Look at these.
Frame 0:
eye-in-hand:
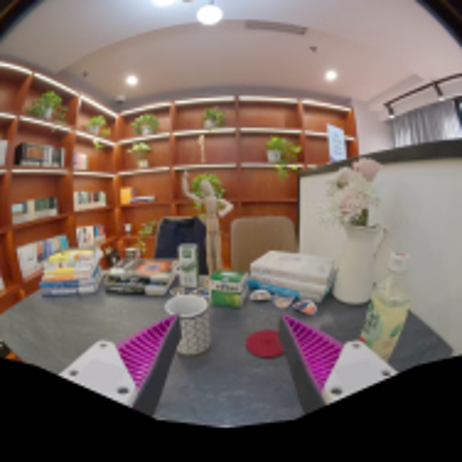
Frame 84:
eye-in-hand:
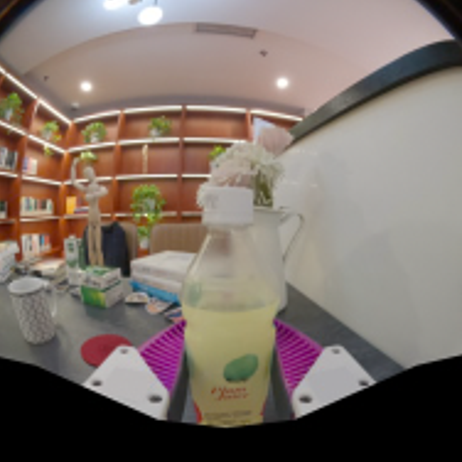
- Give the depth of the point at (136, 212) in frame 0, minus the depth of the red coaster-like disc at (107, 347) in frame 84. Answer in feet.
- 8.2 ft.
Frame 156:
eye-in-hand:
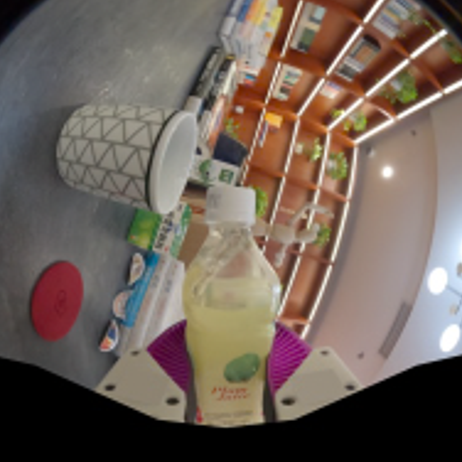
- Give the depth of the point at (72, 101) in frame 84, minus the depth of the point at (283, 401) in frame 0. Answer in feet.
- 5.0 ft.
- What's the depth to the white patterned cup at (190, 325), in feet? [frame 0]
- Around 1.1 ft.
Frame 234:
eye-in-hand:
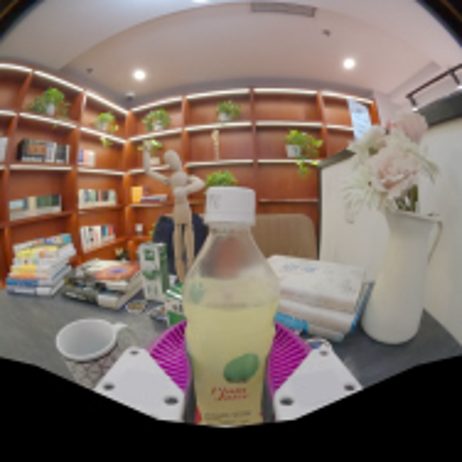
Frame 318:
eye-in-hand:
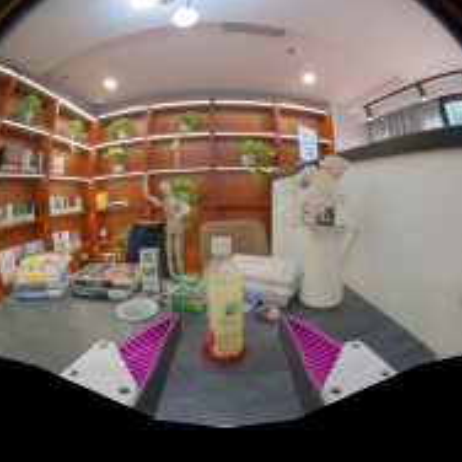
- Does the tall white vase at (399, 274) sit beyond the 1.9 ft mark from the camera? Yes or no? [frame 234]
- No.
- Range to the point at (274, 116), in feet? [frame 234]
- Around 7.3 ft.
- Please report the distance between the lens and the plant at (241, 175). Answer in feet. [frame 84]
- Around 1.1 ft.
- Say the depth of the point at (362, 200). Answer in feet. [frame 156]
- Around 7.5 ft.
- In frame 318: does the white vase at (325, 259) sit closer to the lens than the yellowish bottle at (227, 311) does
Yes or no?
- No.
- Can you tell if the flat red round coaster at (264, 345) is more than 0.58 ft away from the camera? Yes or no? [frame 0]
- Yes.
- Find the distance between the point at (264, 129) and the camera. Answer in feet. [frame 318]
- Around 8.2 ft.
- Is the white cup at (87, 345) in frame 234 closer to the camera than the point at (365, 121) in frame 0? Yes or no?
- Yes.
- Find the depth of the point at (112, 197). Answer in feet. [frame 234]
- Around 7.6 ft.
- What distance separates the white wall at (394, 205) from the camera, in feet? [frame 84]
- Around 0.8 ft.
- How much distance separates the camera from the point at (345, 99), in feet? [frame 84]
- Around 0.9 ft.
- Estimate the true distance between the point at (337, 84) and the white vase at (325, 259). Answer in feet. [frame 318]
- Around 8.0 ft.
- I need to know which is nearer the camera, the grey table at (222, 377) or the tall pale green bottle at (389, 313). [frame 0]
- The tall pale green bottle.
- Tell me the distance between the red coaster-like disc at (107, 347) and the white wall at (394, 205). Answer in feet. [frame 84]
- Around 1.5 ft.
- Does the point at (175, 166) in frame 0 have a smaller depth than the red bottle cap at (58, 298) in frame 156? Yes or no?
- No.
